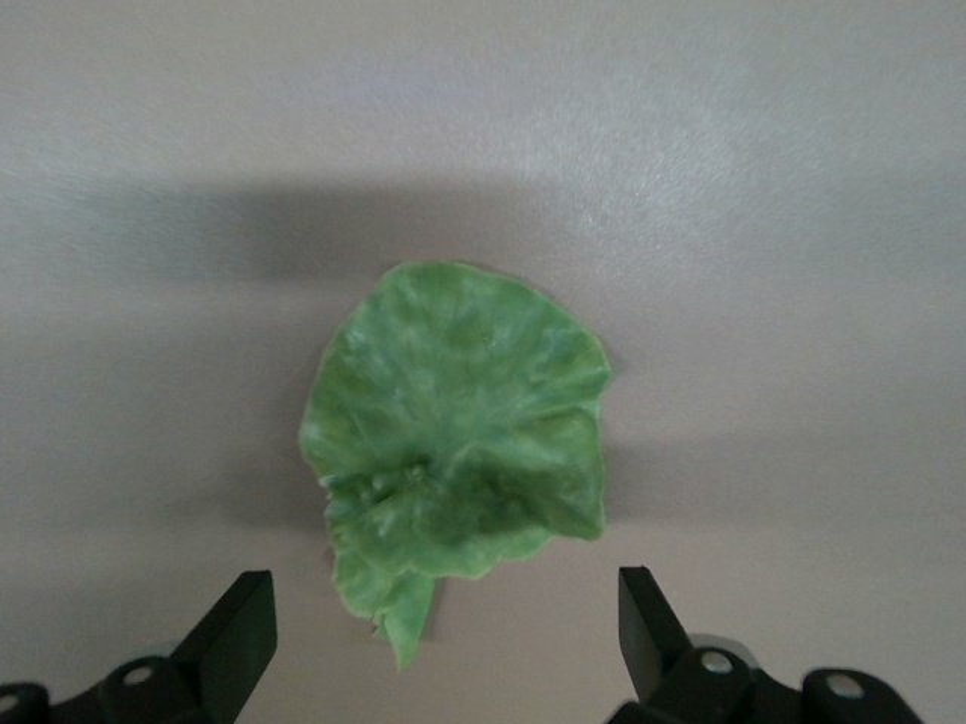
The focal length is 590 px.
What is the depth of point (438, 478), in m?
0.21
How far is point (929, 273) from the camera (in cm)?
19.5
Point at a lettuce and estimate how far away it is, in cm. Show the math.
Pixel: (453, 453)
Endpoints: (324, 516), (593, 337)
Apparent span = √((593 − 324)² + (516 − 337)²) = 323 px
Actual span ≈ 11.7 cm
Depth = focal length × actual span ÷ apparent span = 590 × 11.7 ÷ 323 = 21.4 cm
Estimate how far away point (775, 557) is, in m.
0.22
